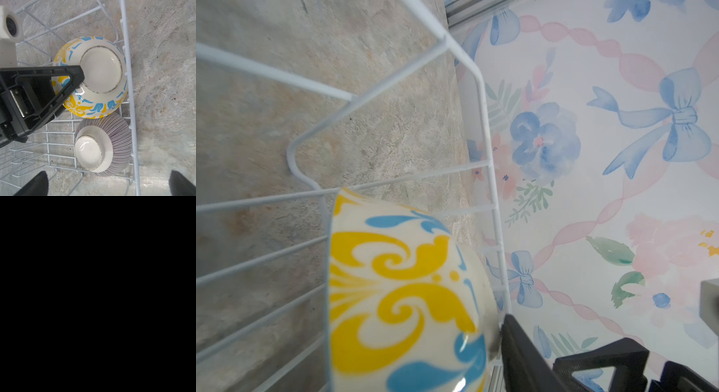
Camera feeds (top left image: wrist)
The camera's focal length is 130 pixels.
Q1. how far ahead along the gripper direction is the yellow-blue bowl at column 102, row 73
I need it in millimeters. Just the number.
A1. 98

